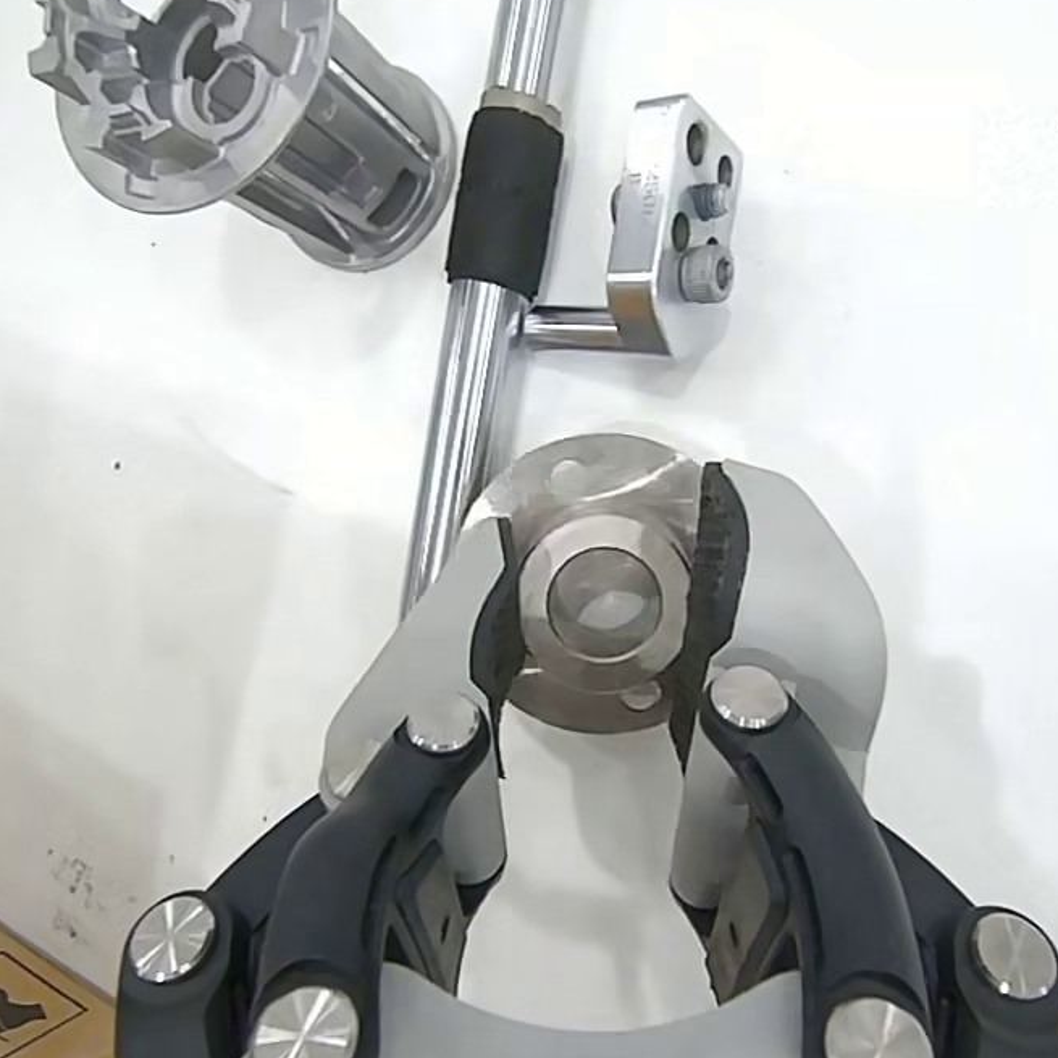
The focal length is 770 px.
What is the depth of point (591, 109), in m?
0.157
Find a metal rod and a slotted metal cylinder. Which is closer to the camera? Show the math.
Metal rod: at (483, 315), depth ≈ 15.1 cm
Slotted metal cylinder: at (247, 91), depth ≈ 12.4 cm
Comparison: 12.4 < 15.1
Closer: slotted metal cylinder
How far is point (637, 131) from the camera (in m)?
0.134
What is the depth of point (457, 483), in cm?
15.5
